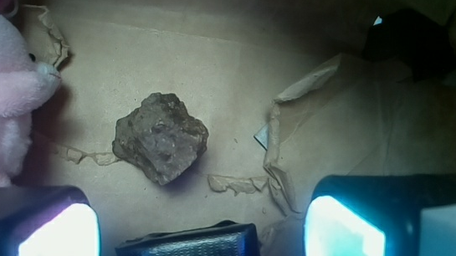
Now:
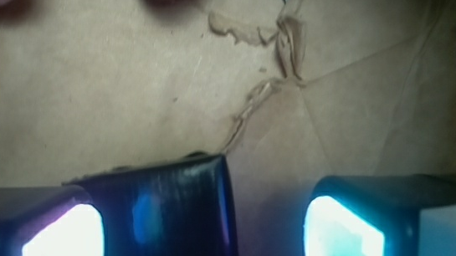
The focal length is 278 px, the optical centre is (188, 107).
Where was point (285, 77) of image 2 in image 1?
[285, 216]
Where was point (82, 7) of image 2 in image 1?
[100, 198]
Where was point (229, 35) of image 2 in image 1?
[228, 190]
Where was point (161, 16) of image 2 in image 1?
[168, 189]
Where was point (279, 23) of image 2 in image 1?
[266, 168]
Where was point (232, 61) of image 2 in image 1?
[237, 211]
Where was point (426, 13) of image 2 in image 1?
[381, 124]
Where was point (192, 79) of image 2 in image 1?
hidden
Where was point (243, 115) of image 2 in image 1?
out of view
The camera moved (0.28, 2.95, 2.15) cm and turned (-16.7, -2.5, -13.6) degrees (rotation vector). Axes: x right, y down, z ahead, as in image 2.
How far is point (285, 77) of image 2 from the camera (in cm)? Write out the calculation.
Same point in image 1: (285, 216)
Lens distortion: small
Without the rotation = (285, 216) rotated by (16.7, 2.5, 13.6) degrees = (273, 151)
Disparity in y = 151 − 77 = 74 px
Pixels from centre = 151 − 107 = 44 px
Depth = (focal length × move down − pixels from centre × move ahead) / disparity = (278 × 2.95 − 44 × 2.15) / 74 = (820.1 − 94.6) / 74 = 725.5 / 74 = 9.8 cm
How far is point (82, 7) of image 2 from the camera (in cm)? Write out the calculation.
Same point in image 1: (100, 198)
Lens distortion: small
Without the rotation = (100, 198) rotated by (16.7, 2.5, 13.6) degrees = (108, 94)
Disparity in y = 94 − 7 = 87 px
Pixels from centre = 94 − 107 = -13 px
Depth = (focal length × move down − pixels from centre × move ahead) / disparity = (278 × 2.95 − (-13) × 2.15) / 87 = (820.1 − (-27.95)) / 87 = 848.05 / 87 = 9.7 cm
